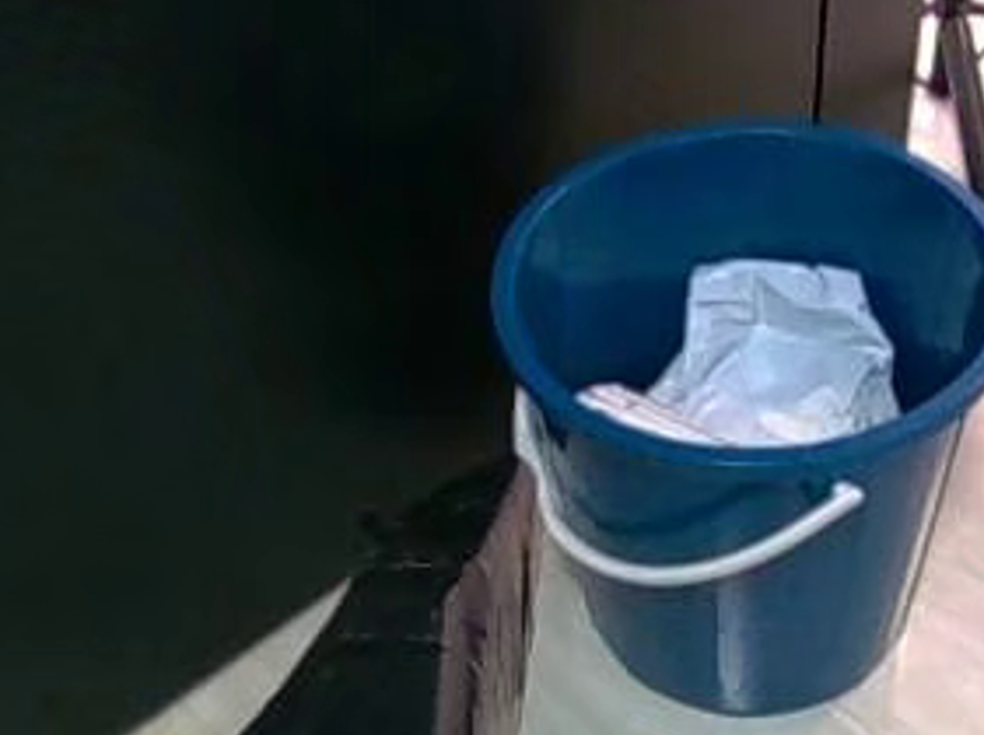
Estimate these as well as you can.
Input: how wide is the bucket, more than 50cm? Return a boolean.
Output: false
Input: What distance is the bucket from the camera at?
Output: approximately 74.7cm
